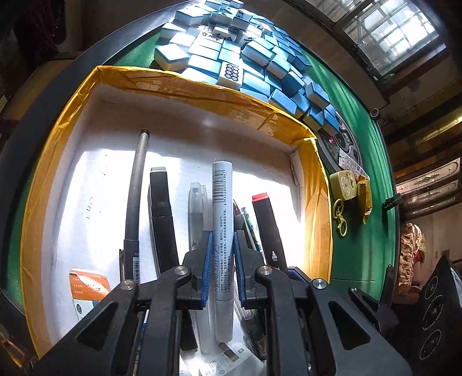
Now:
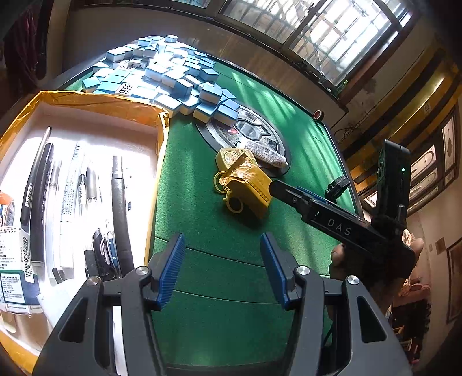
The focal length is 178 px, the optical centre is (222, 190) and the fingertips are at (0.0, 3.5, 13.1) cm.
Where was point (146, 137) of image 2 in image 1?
[276, 155]
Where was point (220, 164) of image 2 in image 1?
[335, 190]
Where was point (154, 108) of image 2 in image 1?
[301, 127]
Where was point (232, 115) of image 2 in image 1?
[334, 124]
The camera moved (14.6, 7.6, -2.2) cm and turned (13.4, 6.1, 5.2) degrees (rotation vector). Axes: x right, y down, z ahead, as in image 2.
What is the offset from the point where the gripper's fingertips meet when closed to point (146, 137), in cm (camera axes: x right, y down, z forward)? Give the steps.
In image 1: (276, 155)
Lens distortion: too large to triangulate
Depth by eye ≈ 21.9 cm
Right of the camera ≈ -10.2 cm
Down from the camera ≈ -7.1 cm
From the fingertips = (right, down, depth) - fingertips = (-10.2, -7.1, 21.9) - (0.0, 3.5, 13.1) = (-10.2, -10.6, 8.8) cm
Between the fingers? no
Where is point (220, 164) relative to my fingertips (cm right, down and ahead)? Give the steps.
In image 1: (335, 190)
Lens distortion: too large to triangulate
Depth by eye ≈ 25.8 cm
Right of the camera = (x - centre x) × depth / focal length = (220 - 222) × 25.8 / 178 = -0.3 cm
Down from the camera = (y - centre y) × depth / focal length = (164 - 190) × 25.8 / 178 = -3.8 cm
From the fingertips = (right, down, depth) - fingertips = (-0.3, -3.8, 25.8) - (0.0, 3.5, 13.1) = (-0.3, -7.3, 12.7) cm
Between the fingers? no
